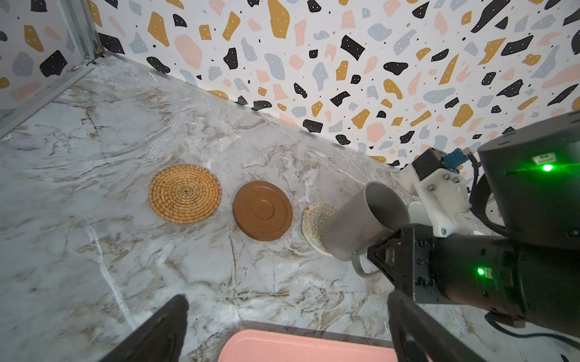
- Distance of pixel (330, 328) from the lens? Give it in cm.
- 31.1 cm
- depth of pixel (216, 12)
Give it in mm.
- 396 mm
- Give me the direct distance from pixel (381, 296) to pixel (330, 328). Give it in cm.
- 12.5 cm
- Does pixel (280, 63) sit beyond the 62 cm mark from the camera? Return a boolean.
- False
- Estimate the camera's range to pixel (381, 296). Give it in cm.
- 37.3 cm
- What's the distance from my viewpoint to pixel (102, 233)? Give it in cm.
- 26.8 cm
